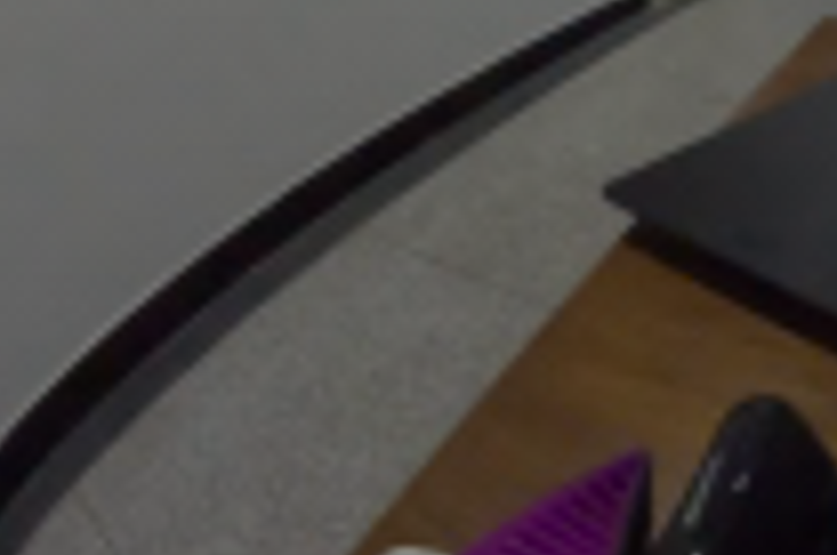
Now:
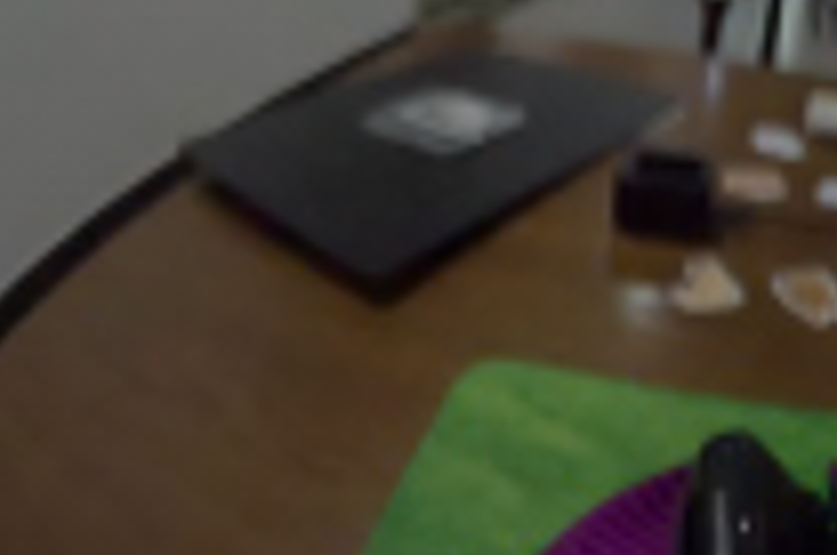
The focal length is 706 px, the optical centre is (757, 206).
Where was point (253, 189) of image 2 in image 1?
[781, 269]
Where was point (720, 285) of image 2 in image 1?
out of view
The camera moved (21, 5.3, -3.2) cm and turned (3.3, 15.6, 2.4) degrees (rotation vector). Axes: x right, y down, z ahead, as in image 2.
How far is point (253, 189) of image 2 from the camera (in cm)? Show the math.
Same point in image 1: (781, 269)
Lens distortion: too large to triangulate
Depth by eye ≈ 31.4 cm
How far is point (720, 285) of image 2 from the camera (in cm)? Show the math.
Same point in image 1: out of view, so can't triangulate
Depth by eye ≈ 33.6 cm
